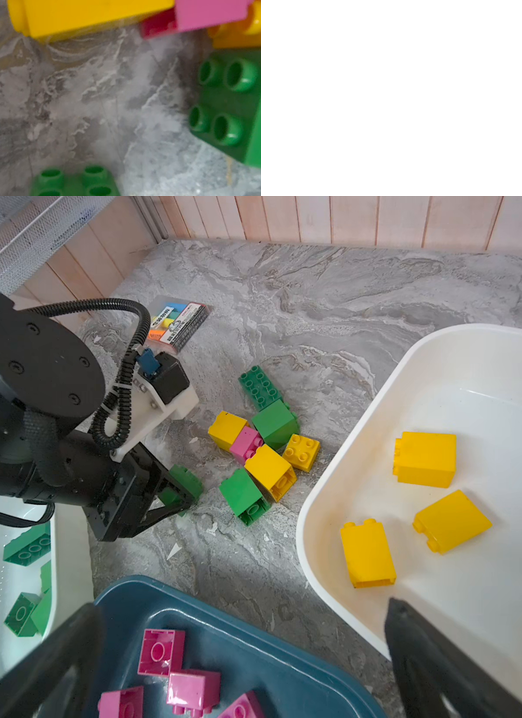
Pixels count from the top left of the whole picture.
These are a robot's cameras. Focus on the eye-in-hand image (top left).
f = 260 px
<question>What depth would a depth sensor at the camera report for point (151, 31)?</question>
<answer>Roughly 94 mm.</answer>
<question>What's the range from the camera to point (216, 129)?</question>
<answer>It's 92 mm away.</answer>
<question>Along the viewing direction, how far away is point (201, 11)?</question>
<answer>About 74 mm from the camera.</answer>
<question>Based on this photo, what's the distance between point (201, 11) and point (246, 59)?</question>
<answer>I get 24 mm.</answer>
